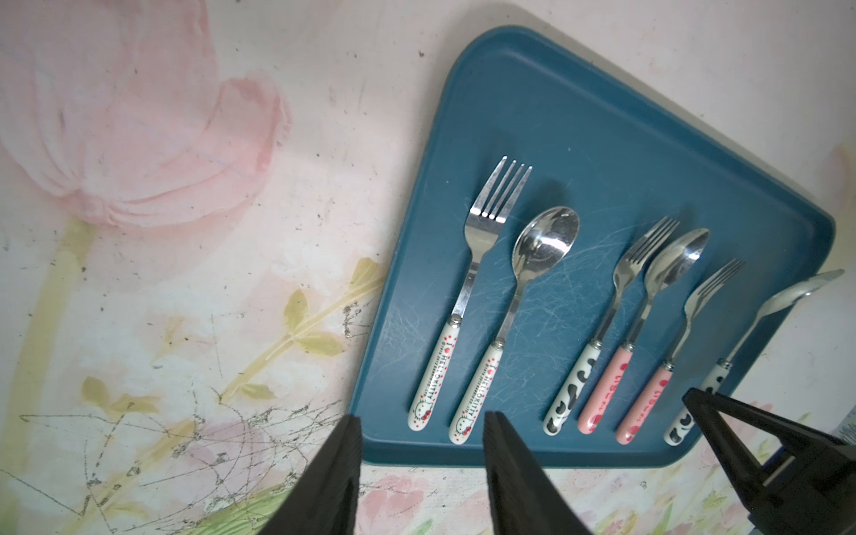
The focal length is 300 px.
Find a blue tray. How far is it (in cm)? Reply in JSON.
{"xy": [622, 162], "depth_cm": 19.1}
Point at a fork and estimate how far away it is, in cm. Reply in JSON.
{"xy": [697, 299], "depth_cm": 25.2}
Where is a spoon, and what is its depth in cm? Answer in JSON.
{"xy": [545, 240], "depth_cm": 17.8}
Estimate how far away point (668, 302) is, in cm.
24.5
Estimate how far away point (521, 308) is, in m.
0.21
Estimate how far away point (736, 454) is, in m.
0.24
